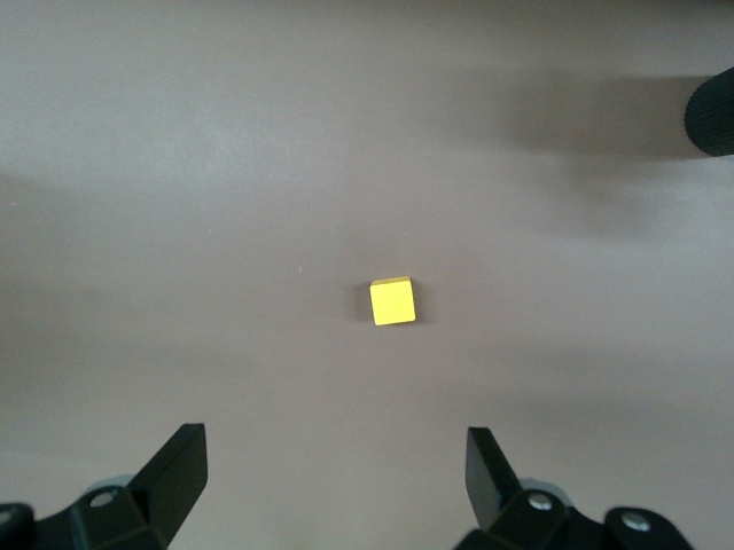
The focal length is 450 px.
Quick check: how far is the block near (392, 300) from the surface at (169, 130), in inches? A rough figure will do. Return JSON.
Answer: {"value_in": 15}
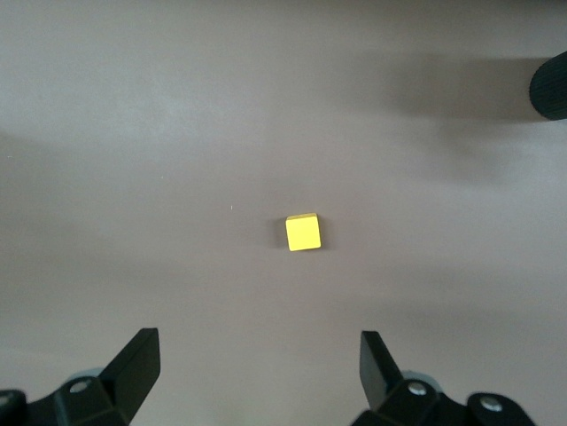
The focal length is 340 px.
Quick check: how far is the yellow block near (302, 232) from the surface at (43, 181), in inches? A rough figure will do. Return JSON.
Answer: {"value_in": 19}
